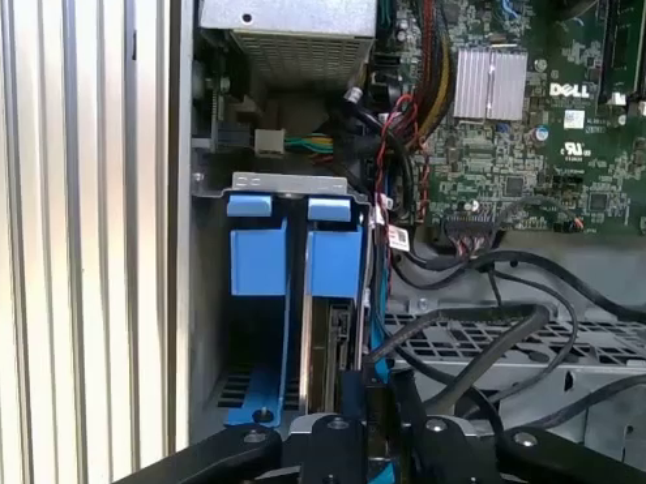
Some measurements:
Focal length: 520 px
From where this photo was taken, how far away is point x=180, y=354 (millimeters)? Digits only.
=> 197
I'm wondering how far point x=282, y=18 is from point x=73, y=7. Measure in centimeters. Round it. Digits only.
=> 22
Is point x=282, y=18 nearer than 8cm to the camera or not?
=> No
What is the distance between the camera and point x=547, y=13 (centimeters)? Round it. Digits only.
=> 33
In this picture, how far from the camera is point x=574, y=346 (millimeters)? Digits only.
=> 309
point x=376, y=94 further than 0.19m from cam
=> Yes
